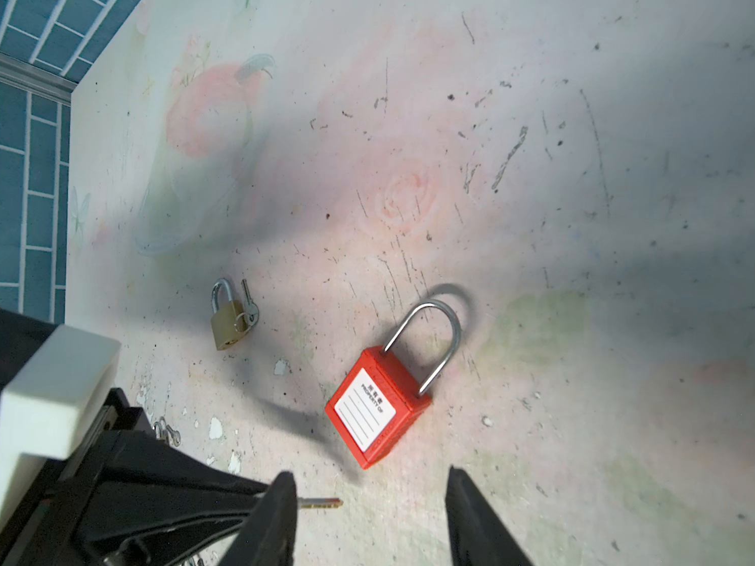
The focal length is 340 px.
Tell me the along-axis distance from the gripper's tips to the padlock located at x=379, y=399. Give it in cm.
Looks like 6.7 cm.
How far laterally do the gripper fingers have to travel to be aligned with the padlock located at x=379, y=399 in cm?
Close to 0.8 cm to the right.
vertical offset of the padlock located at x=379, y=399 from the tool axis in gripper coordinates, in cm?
The gripper should go 3.3 cm down.
